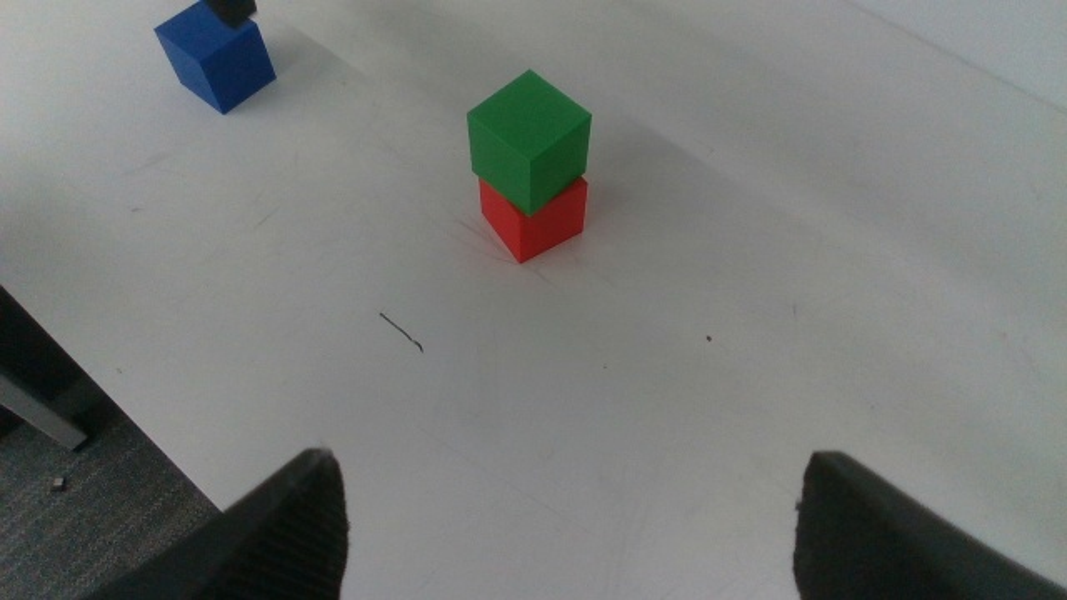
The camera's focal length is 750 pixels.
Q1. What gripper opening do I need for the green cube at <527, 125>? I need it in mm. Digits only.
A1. 68

